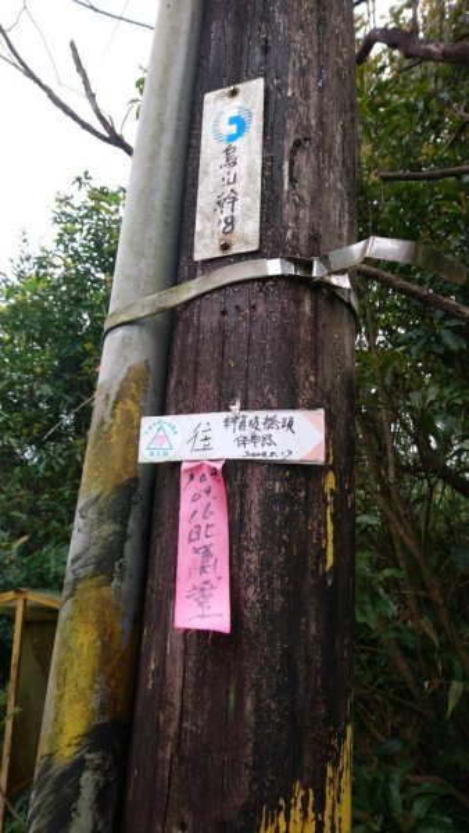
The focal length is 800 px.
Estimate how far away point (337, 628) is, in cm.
122.9
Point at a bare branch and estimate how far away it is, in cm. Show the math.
Location: (95, 104)
Edge pixels: (70, 42), (129, 154)
Apparent size = sqrt((129 - 70)**2 + (154 - 42)**2) = 127 px
True size ~ 30.0 cm
Depth = focal length * true size / apparent size = 800 * 30.0 / 127 = 189.0 cm
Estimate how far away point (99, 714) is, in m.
1.243
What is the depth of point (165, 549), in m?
1.302
